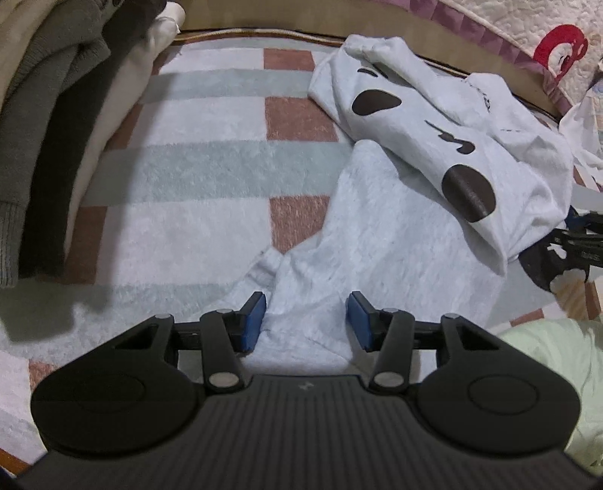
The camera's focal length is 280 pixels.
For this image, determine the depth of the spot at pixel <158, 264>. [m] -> about 0.190 m
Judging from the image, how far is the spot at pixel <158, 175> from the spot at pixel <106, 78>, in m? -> about 0.111 m
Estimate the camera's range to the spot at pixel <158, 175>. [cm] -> about 22.6 cm
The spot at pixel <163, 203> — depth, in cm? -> about 21.4 cm
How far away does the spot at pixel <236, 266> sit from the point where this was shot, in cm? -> about 20.0 cm
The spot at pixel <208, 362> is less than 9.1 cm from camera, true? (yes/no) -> yes
